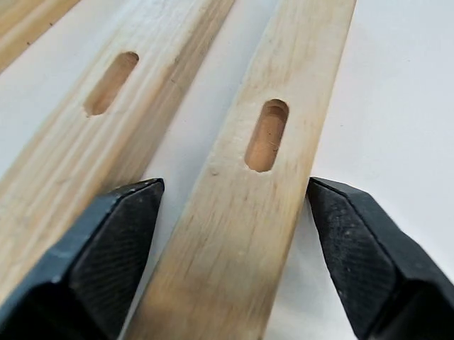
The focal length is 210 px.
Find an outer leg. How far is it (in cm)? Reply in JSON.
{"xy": [274, 64], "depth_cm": 9.7}
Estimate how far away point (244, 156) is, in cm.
8.5
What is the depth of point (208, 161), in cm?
8.4
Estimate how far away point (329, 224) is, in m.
0.079
